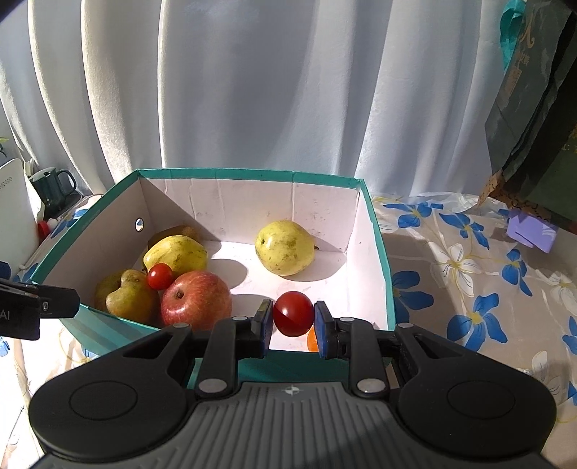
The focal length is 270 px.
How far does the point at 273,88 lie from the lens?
365mm

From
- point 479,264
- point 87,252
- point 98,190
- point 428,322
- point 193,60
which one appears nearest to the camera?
point 87,252

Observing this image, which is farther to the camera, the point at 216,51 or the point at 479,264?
the point at 479,264

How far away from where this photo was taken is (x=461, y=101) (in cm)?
34.2

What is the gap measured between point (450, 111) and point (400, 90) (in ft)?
0.322

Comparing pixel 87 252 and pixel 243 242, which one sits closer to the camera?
pixel 87 252

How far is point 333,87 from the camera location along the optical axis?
362 millimetres

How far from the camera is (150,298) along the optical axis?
22.9cm

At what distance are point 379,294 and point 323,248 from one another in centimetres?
17.1

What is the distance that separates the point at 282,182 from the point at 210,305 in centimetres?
15.6

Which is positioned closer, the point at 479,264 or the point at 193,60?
the point at 193,60

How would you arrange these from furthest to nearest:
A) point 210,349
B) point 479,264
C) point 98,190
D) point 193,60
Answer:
point 98,190, point 479,264, point 193,60, point 210,349

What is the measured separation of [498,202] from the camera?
17.00 inches

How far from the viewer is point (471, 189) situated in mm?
464

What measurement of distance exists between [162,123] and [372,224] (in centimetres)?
35.2

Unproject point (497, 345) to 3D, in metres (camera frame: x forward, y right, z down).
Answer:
(0.227, 0.239, 0.118)

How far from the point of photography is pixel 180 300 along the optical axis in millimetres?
220

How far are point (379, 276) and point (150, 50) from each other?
1.448ft

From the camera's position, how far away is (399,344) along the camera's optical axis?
0.080m

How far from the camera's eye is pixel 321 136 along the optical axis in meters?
0.421

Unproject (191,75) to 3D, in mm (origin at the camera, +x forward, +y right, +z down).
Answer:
(324, -150, -249)

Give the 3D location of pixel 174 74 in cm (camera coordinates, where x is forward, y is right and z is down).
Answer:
(31.3, -17.4, -24.9)

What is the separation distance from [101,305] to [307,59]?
412 millimetres
